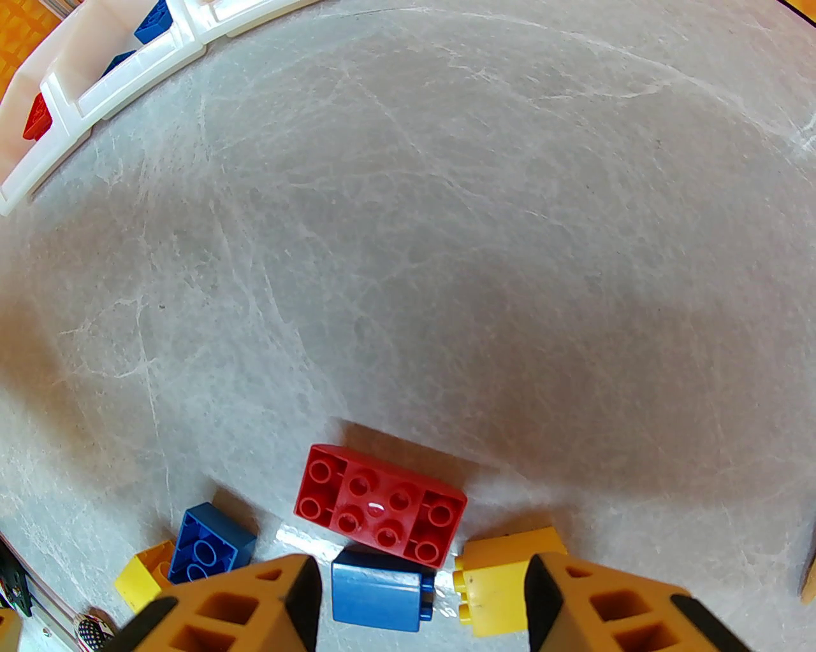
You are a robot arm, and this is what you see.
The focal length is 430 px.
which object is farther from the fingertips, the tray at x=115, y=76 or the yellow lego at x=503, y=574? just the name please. The tray.
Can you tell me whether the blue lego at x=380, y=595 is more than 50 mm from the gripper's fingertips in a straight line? Yep.
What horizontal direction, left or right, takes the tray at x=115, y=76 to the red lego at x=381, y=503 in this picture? Right.
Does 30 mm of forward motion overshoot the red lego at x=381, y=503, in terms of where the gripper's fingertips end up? Nope.
